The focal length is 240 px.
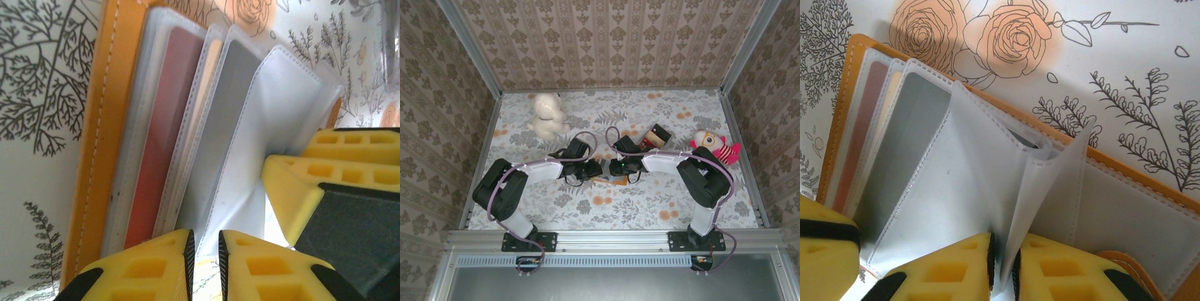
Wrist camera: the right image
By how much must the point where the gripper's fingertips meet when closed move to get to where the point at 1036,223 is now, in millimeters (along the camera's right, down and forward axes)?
(11, -10, -10)

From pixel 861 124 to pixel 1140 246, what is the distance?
0.378 ft

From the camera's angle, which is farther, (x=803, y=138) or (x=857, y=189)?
(x=803, y=138)

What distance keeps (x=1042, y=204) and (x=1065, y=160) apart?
1.7 cm

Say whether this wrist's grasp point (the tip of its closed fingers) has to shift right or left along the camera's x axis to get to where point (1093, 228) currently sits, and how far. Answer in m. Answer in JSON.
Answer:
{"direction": "right", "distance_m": 0.029}

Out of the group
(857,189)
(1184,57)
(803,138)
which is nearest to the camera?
(1184,57)

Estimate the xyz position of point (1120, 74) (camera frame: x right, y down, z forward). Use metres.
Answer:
(0.037, -0.024, 0.077)

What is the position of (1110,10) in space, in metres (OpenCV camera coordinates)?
(0.034, -0.044, 0.076)

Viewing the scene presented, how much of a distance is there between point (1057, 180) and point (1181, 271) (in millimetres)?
46

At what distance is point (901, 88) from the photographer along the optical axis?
93 mm

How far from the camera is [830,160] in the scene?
0.12 meters

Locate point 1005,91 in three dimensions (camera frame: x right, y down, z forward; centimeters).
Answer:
(0.2, -2.2, 9.2)

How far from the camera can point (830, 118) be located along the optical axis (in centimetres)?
13.3

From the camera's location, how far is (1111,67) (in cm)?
7.7

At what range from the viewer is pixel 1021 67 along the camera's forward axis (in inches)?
3.49

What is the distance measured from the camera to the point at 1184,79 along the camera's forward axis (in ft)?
0.23

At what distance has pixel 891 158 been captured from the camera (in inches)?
3.99

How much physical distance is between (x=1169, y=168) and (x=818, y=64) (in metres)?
0.17

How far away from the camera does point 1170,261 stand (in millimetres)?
74

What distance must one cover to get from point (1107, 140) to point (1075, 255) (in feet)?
0.12

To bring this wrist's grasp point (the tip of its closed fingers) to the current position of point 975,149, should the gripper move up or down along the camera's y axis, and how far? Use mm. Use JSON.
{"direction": "up", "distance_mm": 36}

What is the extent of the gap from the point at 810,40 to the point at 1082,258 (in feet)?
0.56

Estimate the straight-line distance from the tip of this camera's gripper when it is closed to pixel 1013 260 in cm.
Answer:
1.3

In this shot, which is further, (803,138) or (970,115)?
(803,138)

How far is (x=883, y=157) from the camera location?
0.10m

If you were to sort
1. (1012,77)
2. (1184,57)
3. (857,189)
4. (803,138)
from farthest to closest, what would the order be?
(803,138) → (857,189) → (1012,77) → (1184,57)
